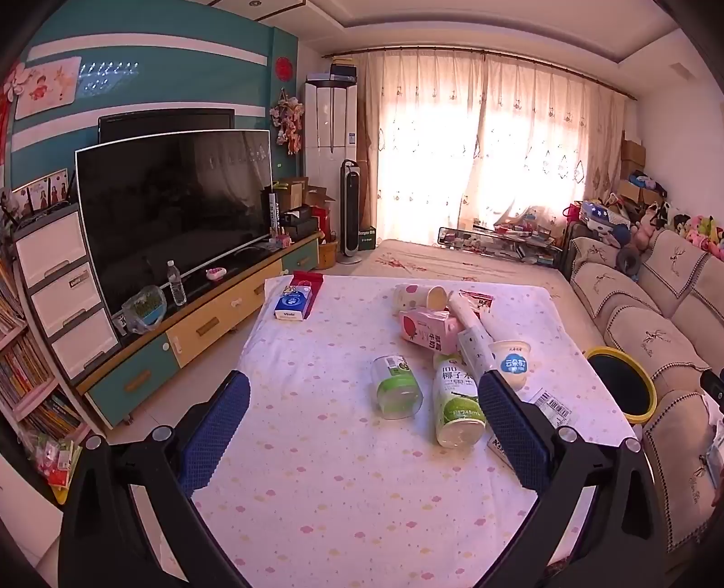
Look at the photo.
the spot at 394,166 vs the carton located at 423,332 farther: The spot at 394,166.
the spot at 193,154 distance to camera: 4.2ft.
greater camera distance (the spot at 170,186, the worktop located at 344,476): The spot at 170,186.
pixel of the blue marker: Blue marker not found.
